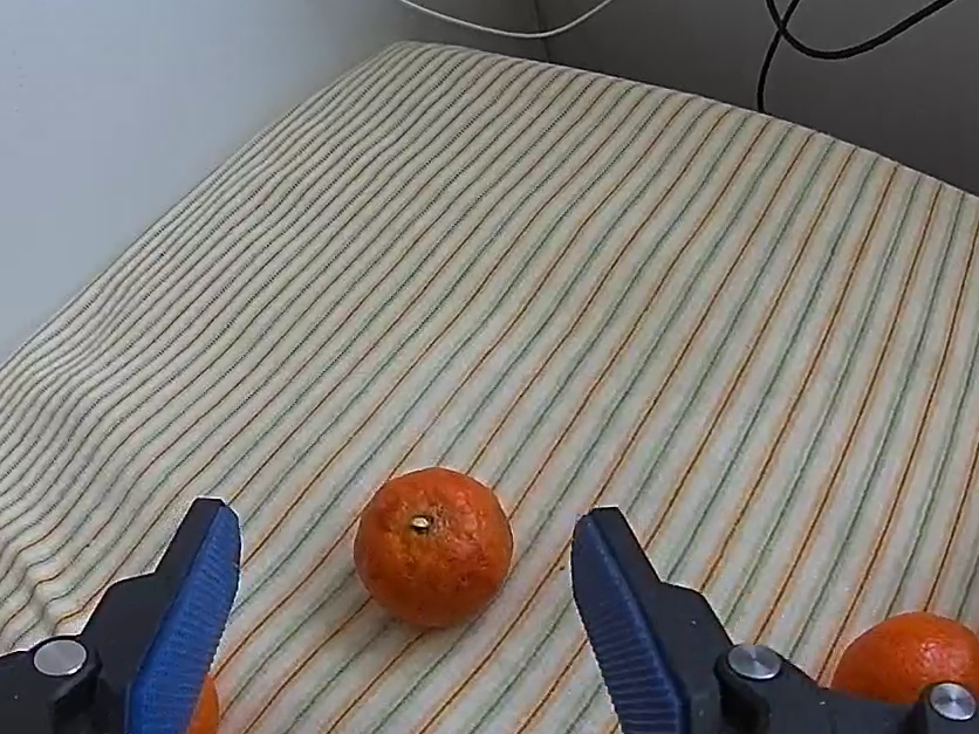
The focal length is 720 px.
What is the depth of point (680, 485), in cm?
17.6
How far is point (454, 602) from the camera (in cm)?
16.0
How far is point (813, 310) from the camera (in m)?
0.194
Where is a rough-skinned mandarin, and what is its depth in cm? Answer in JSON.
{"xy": [432, 546], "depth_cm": 16.0}
